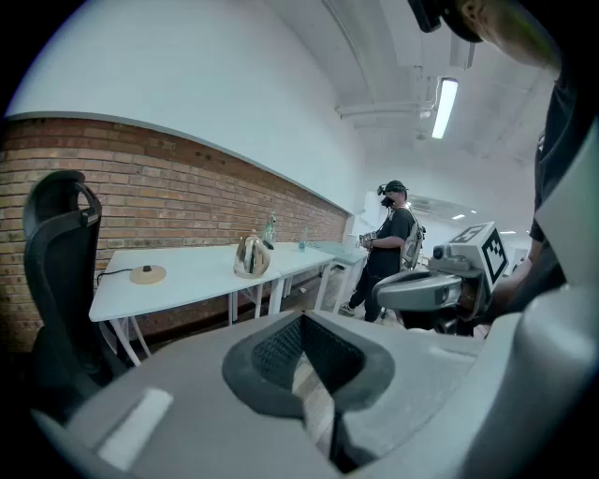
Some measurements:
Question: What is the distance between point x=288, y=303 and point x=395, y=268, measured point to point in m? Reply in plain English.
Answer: Estimated: 1.30 metres.

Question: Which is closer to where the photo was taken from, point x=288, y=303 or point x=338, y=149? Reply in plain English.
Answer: Point x=288, y=303, I think.

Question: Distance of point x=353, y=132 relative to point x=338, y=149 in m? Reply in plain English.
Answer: Roughly 1.01 metres.

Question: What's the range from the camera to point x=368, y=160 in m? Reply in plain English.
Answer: The camera is 3.19 metres from point x=368, y=160.

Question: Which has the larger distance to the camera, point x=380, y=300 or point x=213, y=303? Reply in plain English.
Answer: Point x=213, y=303 is farther.

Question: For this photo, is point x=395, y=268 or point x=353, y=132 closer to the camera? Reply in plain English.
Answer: Pretty sure it's point x=395, y=268.

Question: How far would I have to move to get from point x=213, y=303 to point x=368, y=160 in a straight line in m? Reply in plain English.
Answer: The distance is about 4.15 metres.

